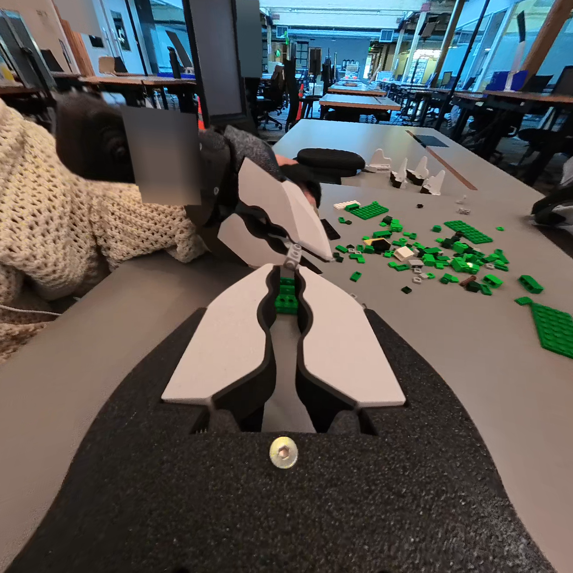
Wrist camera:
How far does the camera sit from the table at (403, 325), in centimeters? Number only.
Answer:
23.0
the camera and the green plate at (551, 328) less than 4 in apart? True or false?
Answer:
False.
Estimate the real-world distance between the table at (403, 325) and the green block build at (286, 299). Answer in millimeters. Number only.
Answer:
114
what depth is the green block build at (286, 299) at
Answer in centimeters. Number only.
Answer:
22.6
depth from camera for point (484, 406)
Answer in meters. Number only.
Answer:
0.176
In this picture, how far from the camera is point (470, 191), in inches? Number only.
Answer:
23.6
